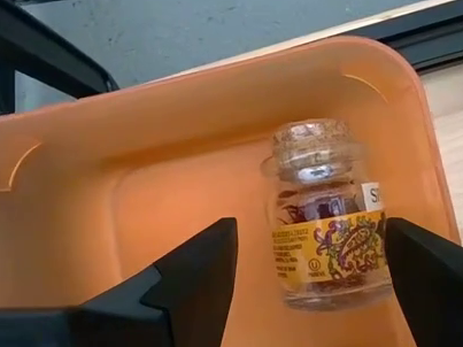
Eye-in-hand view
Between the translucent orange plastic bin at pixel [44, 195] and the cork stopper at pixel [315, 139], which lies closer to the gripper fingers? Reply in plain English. Between the translucent orange plastic bin at pixel [44, 195] and the cork stopper at pixel [315, 139], the end effector is closest to the cork stopper.
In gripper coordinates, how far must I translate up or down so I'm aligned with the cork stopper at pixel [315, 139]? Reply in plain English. The up/down move of the end effector in its own frame that lines it up with the cork stopper at pixel [315, 139] is 0.025 m up.
